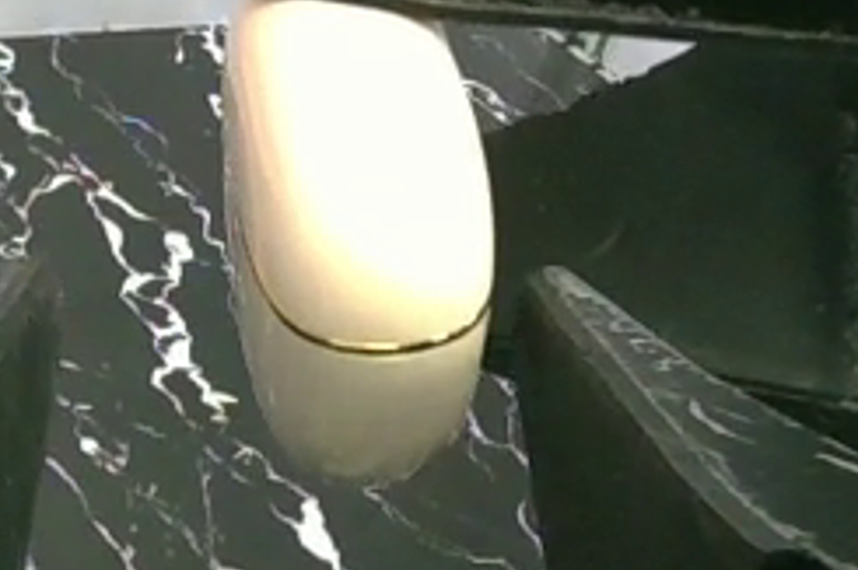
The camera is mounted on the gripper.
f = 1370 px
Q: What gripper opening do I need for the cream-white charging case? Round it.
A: 1 inch
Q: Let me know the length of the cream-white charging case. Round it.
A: 2 inches
